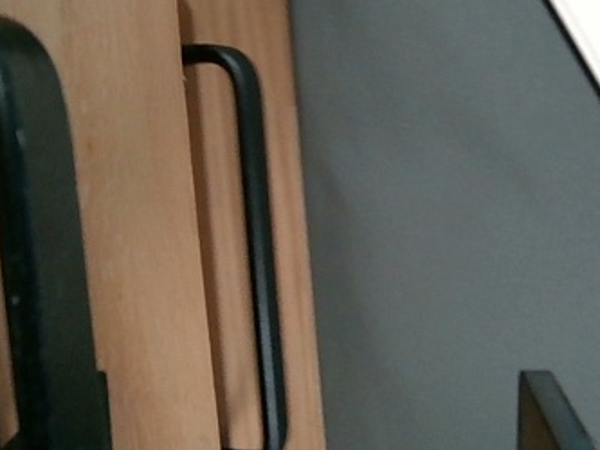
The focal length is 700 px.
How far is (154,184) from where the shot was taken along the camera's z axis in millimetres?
222

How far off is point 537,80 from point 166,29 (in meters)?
0.194

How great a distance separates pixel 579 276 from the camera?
13.74 inches

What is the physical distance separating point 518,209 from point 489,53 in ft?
0.270

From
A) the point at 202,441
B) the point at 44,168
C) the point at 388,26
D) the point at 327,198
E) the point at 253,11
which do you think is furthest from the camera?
the point at 327,198

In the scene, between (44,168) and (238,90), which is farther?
(238,90)

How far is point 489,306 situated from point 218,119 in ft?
0.587

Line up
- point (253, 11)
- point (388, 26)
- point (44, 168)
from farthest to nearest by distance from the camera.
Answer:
point (388, 26) > point (253, 11) > point (44, 168)

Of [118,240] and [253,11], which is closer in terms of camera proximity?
[118,240]

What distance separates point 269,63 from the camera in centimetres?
35.1

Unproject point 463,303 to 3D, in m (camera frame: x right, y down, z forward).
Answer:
(0.088, 0.042, 0.375)

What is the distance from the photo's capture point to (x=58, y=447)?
0.121 metres

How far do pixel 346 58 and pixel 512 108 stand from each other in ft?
0.305

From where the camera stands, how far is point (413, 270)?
38.2 cm

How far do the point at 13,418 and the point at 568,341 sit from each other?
0.926ft

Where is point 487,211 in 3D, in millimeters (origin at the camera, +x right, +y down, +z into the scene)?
(98, -7, 360)

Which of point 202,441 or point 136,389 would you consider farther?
point 202,441

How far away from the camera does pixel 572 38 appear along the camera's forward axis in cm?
32.6

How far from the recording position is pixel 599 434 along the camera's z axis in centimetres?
36.2

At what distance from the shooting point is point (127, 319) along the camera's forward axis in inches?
8.08

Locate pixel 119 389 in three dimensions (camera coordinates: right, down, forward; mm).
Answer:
(-49, 44, 200)

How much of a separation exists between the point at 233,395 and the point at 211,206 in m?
0.080

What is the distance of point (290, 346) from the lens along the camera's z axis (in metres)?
0.375
